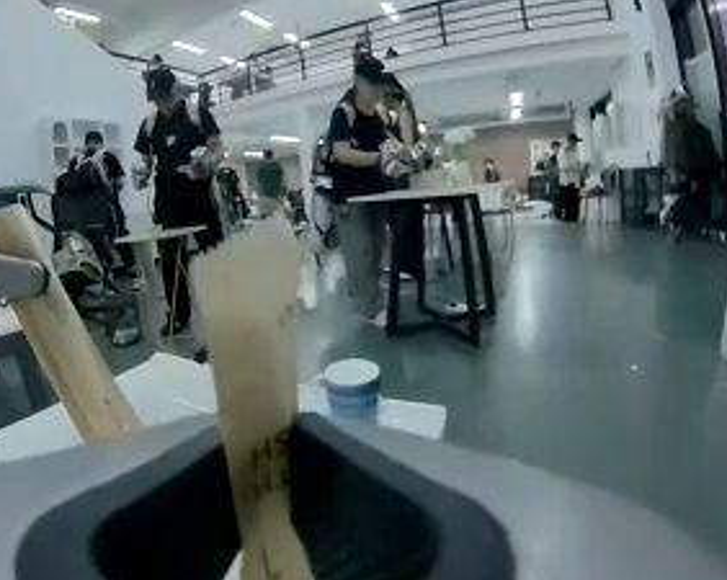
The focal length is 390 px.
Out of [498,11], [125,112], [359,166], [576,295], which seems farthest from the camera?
[498,11]

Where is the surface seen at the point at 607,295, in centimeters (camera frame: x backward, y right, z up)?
(-236.6, 154.1, -7.2)

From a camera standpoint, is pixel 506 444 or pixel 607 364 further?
pixel 607 364

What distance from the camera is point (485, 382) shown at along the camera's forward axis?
1574mm

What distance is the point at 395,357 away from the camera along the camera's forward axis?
72.82 inches

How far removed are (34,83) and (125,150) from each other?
130.7 centimetres

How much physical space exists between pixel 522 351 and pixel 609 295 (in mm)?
1024

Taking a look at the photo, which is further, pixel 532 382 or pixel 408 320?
pixel 408 320

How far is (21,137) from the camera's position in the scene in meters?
2.539

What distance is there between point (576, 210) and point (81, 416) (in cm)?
625.7

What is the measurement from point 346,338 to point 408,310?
19.04 inches

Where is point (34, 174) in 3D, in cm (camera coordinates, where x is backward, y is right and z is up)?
(-272.7, -307.6, 100.6)

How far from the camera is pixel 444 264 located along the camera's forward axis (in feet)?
11.225

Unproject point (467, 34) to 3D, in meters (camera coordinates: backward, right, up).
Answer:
(-5.039, 1.705, 3.693)

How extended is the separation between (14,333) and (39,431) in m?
0.734

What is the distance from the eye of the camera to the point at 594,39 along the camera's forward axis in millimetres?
4419

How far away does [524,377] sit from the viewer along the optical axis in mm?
1580

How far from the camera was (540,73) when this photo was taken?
513.3cm

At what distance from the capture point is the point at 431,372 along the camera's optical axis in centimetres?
168.5

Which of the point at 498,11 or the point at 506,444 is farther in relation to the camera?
the point at 498,11

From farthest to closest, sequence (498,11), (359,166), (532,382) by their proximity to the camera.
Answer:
(498,11)
(359,166)
(532,382)

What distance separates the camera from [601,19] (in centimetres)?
433.0

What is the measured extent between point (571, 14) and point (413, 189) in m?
4.966
